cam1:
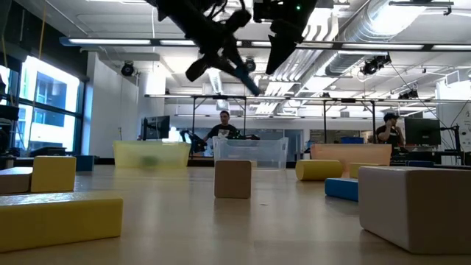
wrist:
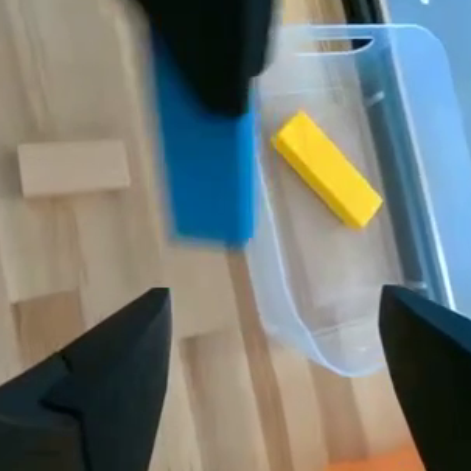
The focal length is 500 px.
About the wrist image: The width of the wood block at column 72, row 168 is 31 mm.
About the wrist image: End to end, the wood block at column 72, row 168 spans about 62 mm.
